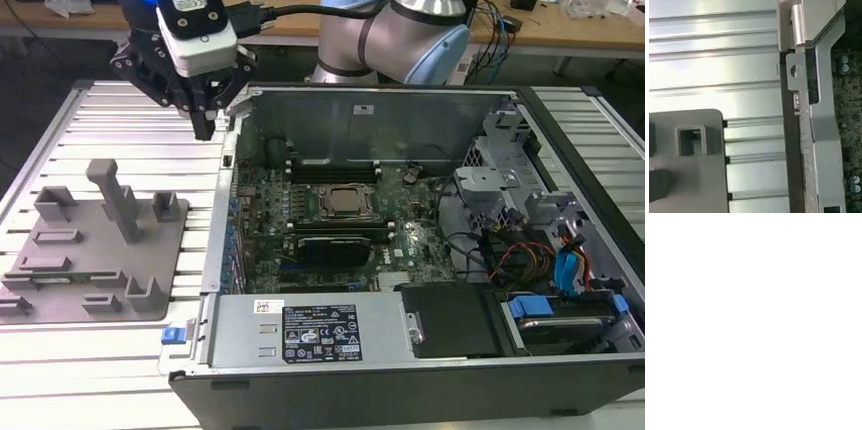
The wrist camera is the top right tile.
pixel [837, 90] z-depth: 14 in
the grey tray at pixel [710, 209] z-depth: 14 in
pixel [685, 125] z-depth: 13 in
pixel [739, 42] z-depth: 15 in
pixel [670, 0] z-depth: 16 in
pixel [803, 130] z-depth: 11 in
